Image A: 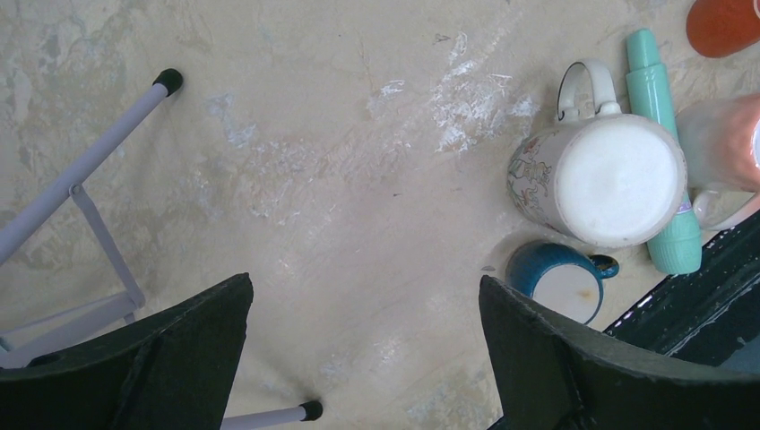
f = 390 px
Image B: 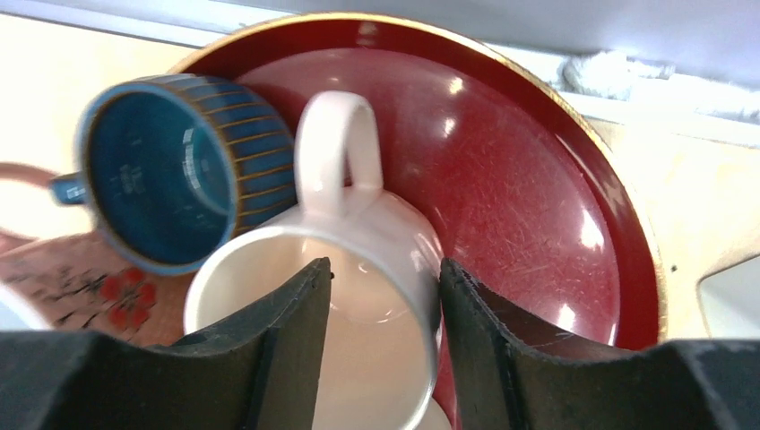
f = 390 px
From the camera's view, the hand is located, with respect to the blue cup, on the right.
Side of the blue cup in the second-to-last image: right.
